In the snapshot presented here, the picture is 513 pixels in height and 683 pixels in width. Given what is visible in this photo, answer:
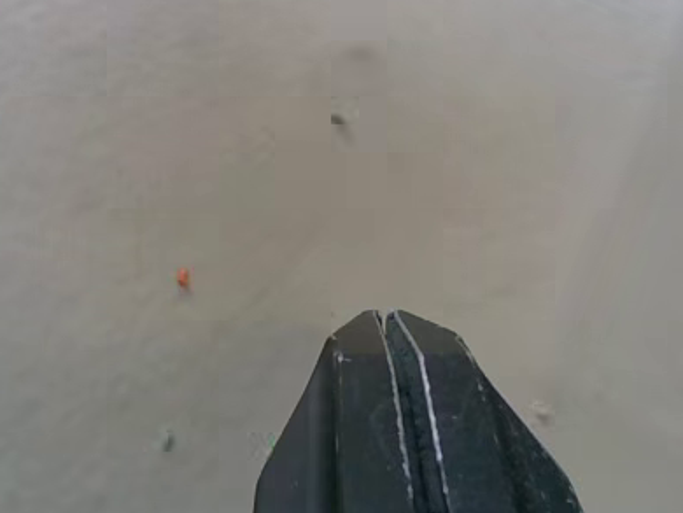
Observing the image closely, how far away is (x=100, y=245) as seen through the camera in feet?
0.36

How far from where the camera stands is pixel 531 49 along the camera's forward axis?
164 millimetres

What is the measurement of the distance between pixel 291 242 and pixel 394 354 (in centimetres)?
4.5

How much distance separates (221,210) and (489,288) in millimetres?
50

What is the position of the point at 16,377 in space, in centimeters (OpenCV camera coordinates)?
(-4.6, 1.7, 9.6)

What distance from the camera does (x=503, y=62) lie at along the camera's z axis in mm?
158

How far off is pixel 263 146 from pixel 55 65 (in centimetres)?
4.0

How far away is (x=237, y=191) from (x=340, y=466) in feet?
0.22

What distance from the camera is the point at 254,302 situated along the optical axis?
0.11m

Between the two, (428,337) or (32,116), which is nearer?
(428,337)

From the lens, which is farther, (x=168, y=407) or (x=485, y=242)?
(x=485, y=242)

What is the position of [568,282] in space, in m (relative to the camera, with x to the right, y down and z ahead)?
(0.044, 0.005, 0.133)

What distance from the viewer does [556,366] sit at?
12.4cm

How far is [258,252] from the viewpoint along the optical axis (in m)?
0.11

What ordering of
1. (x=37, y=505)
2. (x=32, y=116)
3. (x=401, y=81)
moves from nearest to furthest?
(x=37, y=505), (x=32, y=116), (x=401, y=81)

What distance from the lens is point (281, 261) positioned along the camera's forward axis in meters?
0.11

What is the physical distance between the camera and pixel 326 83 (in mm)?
139

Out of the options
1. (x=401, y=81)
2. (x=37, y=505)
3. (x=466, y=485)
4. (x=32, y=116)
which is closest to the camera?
(x=466, y=485)

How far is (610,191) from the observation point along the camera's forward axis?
0.487 ft

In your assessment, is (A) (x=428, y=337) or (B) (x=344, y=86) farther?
(B) (x=344, y=86)

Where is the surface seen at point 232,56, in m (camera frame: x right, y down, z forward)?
(-0.021, -0.039, 0.135)

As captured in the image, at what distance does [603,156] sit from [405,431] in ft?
0.35

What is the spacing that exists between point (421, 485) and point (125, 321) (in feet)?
0.19
